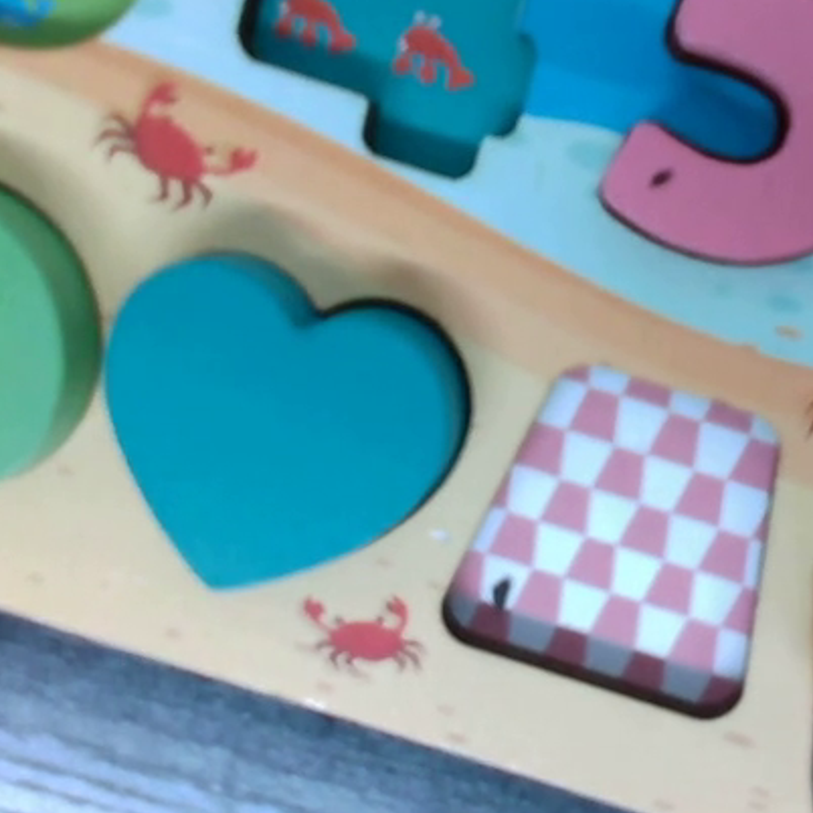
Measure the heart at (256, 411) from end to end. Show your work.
Real size ≈ 3.5 cm
Opposite edges: (125, 455), (451, 346)
Apparent size = sqrt((451 - 125)^2 + (455 - 346)^2) = 344 px
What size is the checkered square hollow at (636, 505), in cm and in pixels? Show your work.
Real size ≈ 3.3 cm
Opposite edges: (583, 676), (673, 390)
Apparent size = sqrt((673 - 583)^2 + (676 - 390)^2) = 300 px
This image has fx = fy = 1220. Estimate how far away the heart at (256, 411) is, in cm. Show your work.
Distance from the camera = focal length * real size / apparent size = 1220 * 3.5 / 344 = 12.4 cm
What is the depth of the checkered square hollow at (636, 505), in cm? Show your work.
Distance from the camera = focal length * real size / apparent size = 1220 * 3.3 / 300 = 13.4 cm
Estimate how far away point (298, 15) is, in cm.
12.2
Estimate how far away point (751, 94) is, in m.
0.118
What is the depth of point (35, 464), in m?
0.129
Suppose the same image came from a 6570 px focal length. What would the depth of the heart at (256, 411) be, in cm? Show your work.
Distance from the camera = focal length * real size / apparent size = 6570 * 3.5 / 344 = 66.8 cm
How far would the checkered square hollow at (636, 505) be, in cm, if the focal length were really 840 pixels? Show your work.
Distance from the camera = focal length * real size / apparent size = 840 * 3.3 / 300 = 9.2 cm
